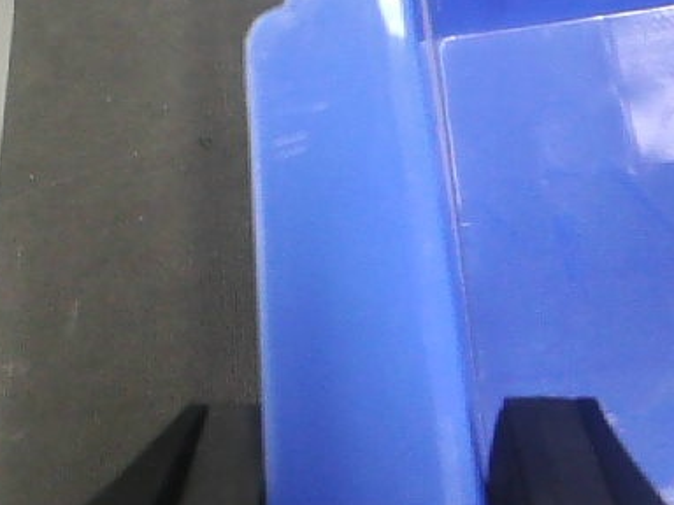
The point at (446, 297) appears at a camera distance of 3.8 in.
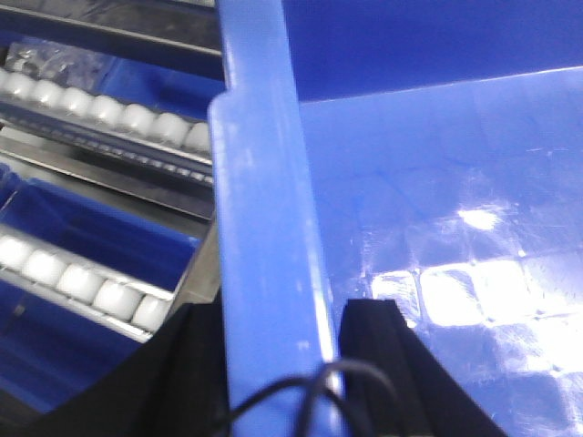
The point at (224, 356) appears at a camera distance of 3.7 in.
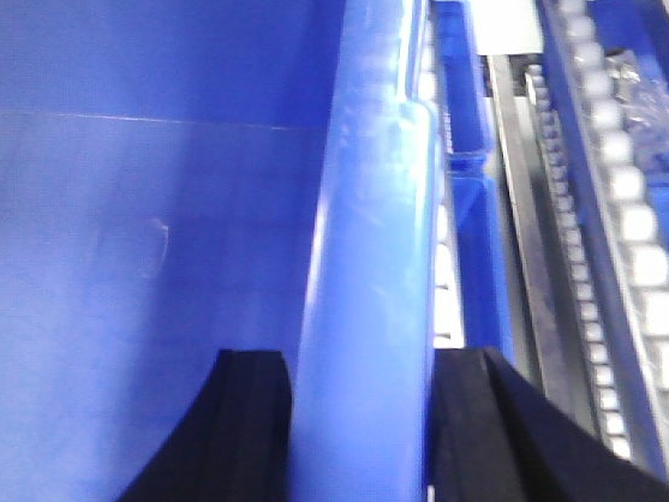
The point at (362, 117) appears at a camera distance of 4.1 in.
